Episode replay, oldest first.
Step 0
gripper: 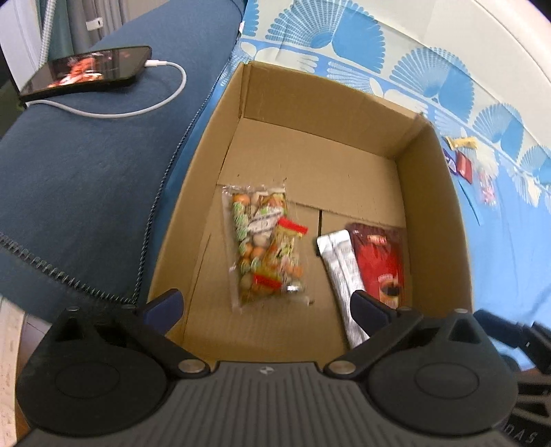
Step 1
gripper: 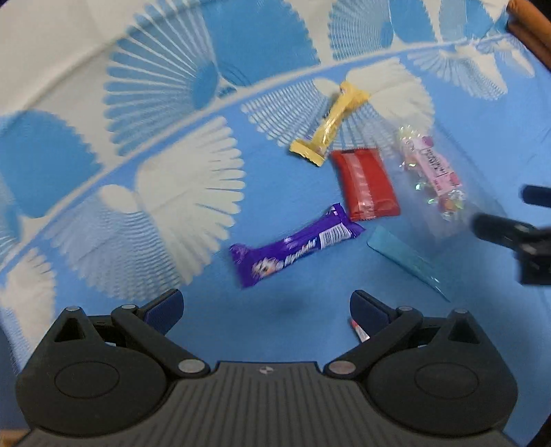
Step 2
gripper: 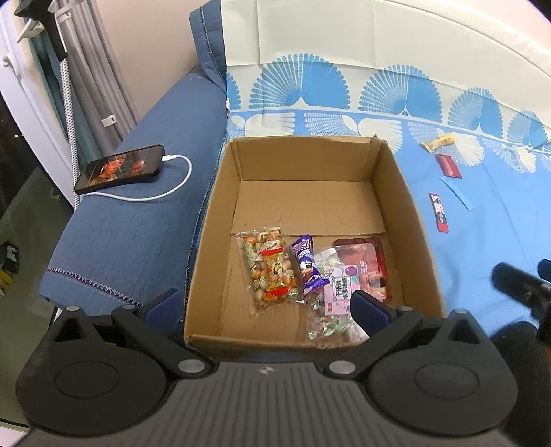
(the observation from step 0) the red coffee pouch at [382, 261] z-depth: 12 inches
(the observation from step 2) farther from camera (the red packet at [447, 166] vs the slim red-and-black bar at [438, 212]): the red packet
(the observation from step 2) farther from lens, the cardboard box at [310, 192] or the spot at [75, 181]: the spot at [75, 181]
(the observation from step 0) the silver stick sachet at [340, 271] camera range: 11 inches
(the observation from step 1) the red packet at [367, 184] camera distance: 11 inches
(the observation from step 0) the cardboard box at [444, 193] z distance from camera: 10 inches
